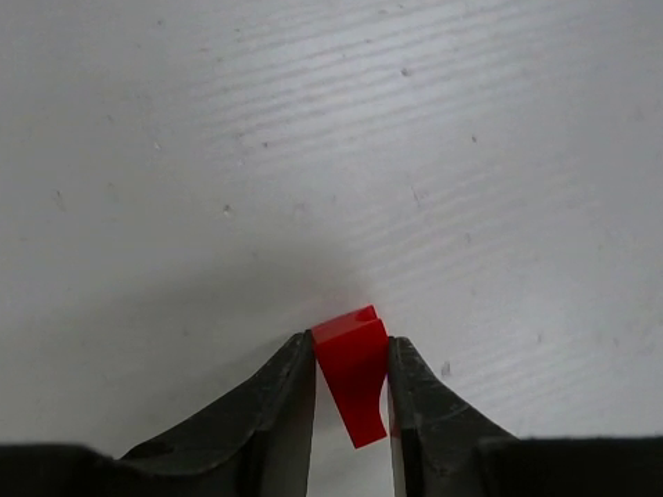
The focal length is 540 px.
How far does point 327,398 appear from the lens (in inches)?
6.51

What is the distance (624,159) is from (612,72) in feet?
0.09

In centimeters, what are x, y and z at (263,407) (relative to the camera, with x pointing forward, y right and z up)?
(9.3, -1.2, -2.8)

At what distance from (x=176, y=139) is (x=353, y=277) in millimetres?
63

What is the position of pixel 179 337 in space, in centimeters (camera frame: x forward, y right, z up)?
(16.0, -4.4, -2.6)

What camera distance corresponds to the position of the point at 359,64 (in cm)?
15.9

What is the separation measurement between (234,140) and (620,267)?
12.8cm

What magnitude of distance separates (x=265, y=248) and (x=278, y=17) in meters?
0.06

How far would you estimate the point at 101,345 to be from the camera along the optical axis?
6.24 inches

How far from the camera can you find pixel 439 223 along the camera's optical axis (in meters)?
0.16

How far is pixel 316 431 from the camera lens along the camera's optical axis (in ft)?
0.54

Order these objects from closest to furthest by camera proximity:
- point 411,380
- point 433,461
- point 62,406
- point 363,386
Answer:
1. point 433,461
2. point 411,380
3. point 363,386
4. point 62,406

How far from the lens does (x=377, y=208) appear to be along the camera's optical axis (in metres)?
0.16

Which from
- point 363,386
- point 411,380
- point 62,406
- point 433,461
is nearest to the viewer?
point 433,461

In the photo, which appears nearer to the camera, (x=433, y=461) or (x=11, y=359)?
(x=433, y=461)

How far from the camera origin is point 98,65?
0.15 metres

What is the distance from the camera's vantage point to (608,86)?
0.17 metres

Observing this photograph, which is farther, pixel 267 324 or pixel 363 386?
pixel 267 324

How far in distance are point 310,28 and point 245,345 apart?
3.65 inches

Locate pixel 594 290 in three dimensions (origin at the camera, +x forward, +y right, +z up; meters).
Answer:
(0.170, 0.086, -0.013)

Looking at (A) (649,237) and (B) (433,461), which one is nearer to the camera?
(B) (433,461)

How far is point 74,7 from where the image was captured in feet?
0.50

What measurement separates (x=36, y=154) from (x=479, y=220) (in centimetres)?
12.7
